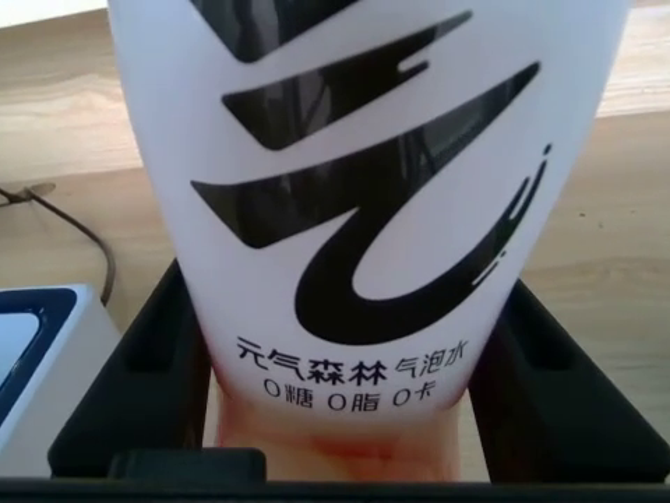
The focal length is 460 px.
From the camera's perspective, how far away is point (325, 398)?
0.078m

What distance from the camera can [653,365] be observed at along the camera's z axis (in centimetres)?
20.5

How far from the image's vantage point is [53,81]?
42.7 cm

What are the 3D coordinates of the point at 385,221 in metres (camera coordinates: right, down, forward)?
(0.006, -0.004, 0.057)

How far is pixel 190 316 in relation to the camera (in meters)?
0.089

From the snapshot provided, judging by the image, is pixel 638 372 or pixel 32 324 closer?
pixel 32 324

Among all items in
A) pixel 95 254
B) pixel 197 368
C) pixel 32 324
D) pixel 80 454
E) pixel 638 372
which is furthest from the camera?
pixel 95 254

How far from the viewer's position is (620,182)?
0.336 meters

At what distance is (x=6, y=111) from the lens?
17.52 inches

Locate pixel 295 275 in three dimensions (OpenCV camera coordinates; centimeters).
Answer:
(-0.6, 0.3, 6.2)

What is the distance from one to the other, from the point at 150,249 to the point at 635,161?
1.219 feet

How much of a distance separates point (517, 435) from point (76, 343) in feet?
0.506

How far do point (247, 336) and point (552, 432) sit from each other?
1.91 inches

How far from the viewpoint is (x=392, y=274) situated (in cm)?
6.2

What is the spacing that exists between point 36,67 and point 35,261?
21.3 cm

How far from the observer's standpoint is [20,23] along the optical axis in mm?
306

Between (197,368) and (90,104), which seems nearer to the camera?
(197,368)

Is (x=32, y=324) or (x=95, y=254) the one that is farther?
(x=95, y=254)

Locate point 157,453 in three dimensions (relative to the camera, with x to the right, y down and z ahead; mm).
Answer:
(-24, 28, 61)

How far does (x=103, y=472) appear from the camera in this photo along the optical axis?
61mm

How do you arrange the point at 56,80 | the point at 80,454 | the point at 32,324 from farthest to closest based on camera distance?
the point at 56,80 → the point at 32,324 → the point at 80,454

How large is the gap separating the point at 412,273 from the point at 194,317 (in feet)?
0.156

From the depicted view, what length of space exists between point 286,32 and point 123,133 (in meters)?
0.475
